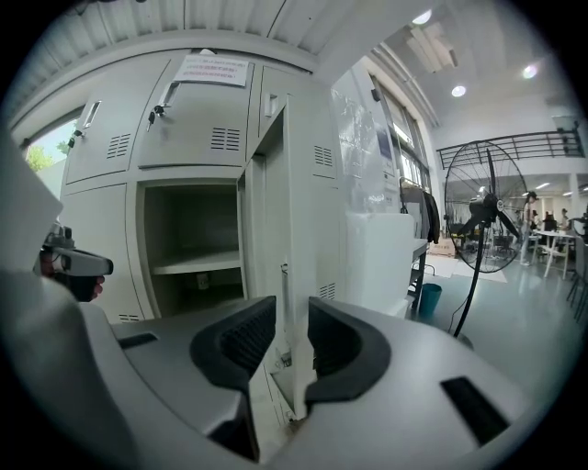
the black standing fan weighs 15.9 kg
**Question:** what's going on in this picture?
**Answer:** a gripper with black fingertips is up against the open door of a light grey metal locker, with a big black fan and a bright open room off to the right.

**Question:** Measure the straight-line distance from the locker door at 294,184 to point 420,213.
**Answer:** 206.7 cm

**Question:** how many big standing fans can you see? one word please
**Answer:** one

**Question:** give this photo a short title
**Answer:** gripper at an open metal locker

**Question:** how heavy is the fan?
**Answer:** 15.9 kg

